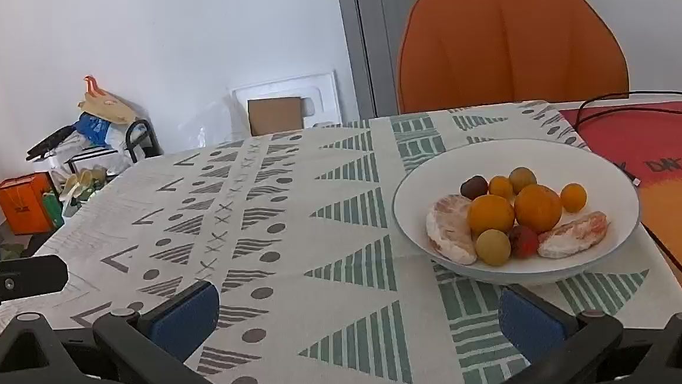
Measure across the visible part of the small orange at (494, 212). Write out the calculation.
Actual size ~ 3.8 cm
Edges: (467, 217), (513, 210)
Size in pixels = sqrt((513 - 467)**2 + (217 - 210)**2) = 47 px
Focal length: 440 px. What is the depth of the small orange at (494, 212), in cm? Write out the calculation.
Distance from the camera = focal length * actual size / size in pixels = 440 * 3.8 / 47 = 35.6 cm
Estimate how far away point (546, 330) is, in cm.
9.6
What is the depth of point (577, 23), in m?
0.775
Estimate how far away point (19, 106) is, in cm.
191.7
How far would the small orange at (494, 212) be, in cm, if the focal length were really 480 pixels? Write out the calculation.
Distance from the camera = focal length * actual size / size in pixels = 480 * 3.8 / 47 = 38.8 cm
